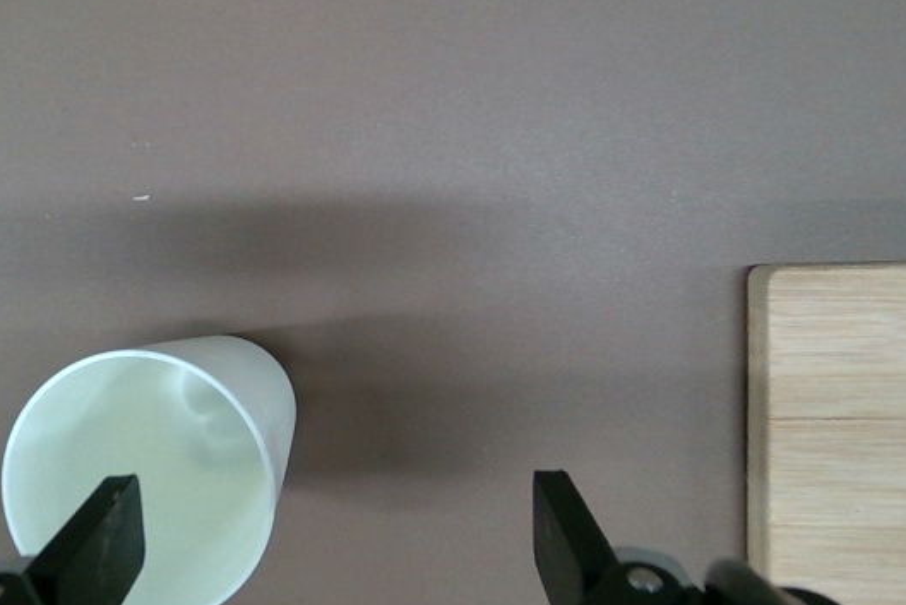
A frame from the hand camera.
Operator: Robot, how far forward along the gripper's pointing direction is the cup near 196,413 from your fingertips in cm? Answer in a sentence.
Robot: The approach depth from the fingertips to the cup near 196,413 is about 9 cm.
Operator: With a tolerance of 3 cm, is the gripper pointed at the cup near 196,413?
Robot: No
